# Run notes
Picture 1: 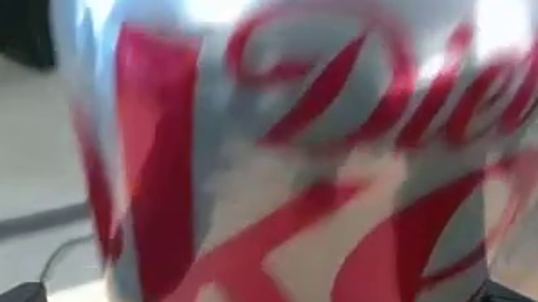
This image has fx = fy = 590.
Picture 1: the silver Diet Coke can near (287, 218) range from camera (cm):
6
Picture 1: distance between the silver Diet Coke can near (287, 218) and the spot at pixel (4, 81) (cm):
226
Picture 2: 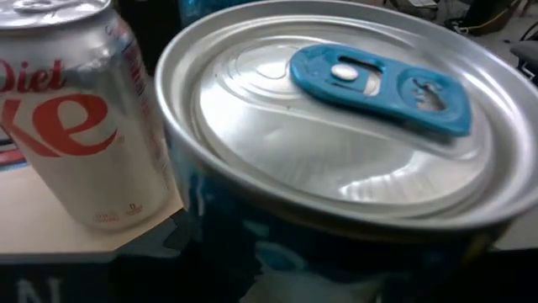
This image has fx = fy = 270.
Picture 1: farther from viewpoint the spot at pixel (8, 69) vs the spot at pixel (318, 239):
spot at pixel (8, 69)
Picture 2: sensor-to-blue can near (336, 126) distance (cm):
10
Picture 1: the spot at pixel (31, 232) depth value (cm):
152
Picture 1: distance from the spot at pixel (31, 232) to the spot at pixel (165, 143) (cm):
160
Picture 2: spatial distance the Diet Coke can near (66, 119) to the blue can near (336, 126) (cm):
11
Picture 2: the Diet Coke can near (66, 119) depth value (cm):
11
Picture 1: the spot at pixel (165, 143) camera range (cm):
6
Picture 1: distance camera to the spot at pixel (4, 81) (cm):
209
